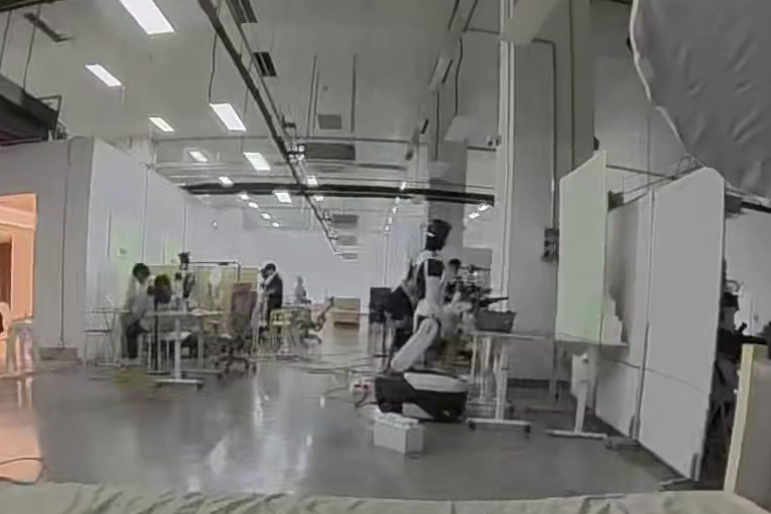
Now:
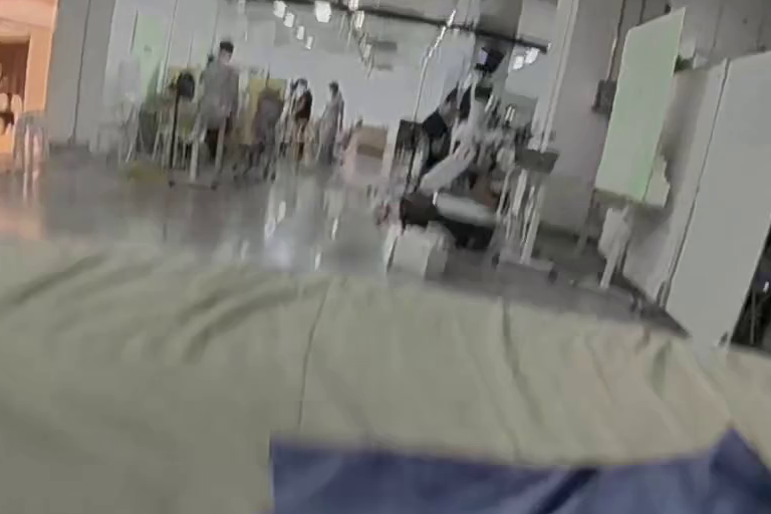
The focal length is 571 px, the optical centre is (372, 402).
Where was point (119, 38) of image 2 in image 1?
[96, 241]
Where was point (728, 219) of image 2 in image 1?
[679, 344]
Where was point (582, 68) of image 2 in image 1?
[528, 217]
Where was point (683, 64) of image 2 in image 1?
[615, 200]
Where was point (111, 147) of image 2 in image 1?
[98, 352]
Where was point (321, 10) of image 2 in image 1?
[282, 193]
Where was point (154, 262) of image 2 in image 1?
[153, 507]
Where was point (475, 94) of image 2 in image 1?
[428, 272]
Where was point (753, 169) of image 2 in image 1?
[693, 291]
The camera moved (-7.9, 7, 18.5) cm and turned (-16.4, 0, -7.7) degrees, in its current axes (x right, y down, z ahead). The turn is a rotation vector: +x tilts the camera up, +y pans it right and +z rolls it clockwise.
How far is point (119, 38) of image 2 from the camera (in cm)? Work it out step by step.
Match in image 1: (96, 241)
Lens distortion: too large to triangulate
Estimated depth ≈ 559.2 cm
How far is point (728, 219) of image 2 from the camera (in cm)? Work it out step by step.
Match in image 1: (679, 344)
Lens distortion: too large to triangulate
Estimated depth ≈ 268.5 cm
